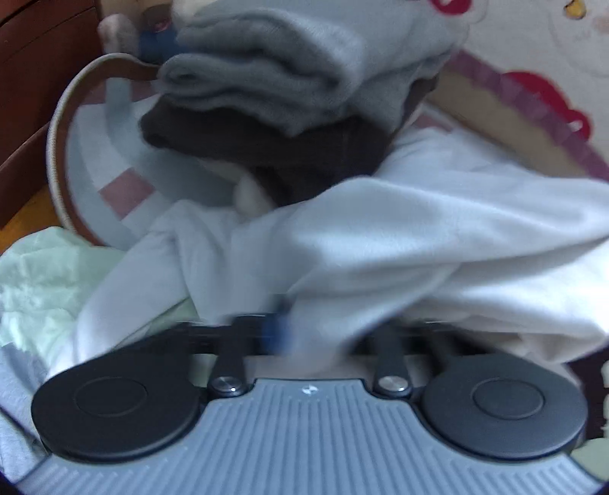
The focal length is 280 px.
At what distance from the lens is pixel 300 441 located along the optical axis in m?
0.045

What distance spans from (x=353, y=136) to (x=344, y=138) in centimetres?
1.1

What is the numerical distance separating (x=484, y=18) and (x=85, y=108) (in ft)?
2.141

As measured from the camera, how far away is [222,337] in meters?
0.083

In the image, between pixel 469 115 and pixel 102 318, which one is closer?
pixel 102 318

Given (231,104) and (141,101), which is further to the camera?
(141,101)

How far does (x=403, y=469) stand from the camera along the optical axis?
1.41 inches

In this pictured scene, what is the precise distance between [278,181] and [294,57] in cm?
10.7

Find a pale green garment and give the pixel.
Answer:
(42, 274)

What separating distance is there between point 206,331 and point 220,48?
197 millimetres

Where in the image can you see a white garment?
[419, 236]

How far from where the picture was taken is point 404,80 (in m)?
0.247

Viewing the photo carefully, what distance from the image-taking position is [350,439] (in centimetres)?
4.5

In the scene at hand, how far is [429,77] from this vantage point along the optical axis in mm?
294

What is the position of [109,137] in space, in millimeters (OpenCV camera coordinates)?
(-311, -152, 356)

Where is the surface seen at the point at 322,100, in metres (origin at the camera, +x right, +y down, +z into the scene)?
(0.009, -0.082, 0.165)

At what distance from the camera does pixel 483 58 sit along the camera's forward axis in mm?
344

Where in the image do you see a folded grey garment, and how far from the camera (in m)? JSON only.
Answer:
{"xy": [289, 69], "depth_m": 0.161}

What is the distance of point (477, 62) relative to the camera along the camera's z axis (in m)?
0.357

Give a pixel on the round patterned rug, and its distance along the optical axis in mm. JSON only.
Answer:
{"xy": [88, 152], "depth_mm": 330}

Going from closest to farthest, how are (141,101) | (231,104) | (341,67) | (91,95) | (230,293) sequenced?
(341,67) → (231,104) → (230,293) → (91,95) → (141,101)
